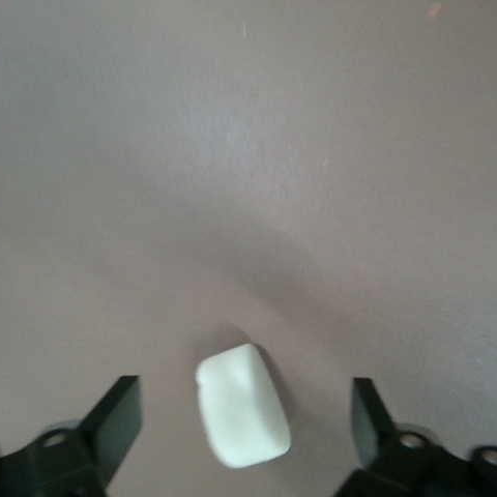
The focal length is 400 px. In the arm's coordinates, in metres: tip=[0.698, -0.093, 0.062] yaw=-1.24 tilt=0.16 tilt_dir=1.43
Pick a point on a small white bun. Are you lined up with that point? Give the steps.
Small white bun: pixel (242, 406)
Spot straight below the gripper: (268, 360)
Gap right in the picture: about -0.010 m
Gap up in the picture: about -0.018 m
Picture right, in the arm's axes = (cos(yaw), sin(yaw)) = (cos(-1.24), sin(-1.24)) = (0.325, -0.946)
Picture up, in the arm's axes = (-sin(yaw), cos(yaw)) = (0.946, 0.325)
Move = gap right * picture right + gap up * picture up = -0.010 * (0.325, -0.946) + (-0.018) * (0.946, 0.325) = (-0.020, 0.004) m
Target = tip + move = (0.698, -0.093) + (-0.020, 0.004) = (0.678, -0.089) m
Distance to move = sqrt((-0.020)^2 + 0.004^2) = 0.02040 m
Lined up (within 0.02 m)? 0.02040 >= 0.02, so no
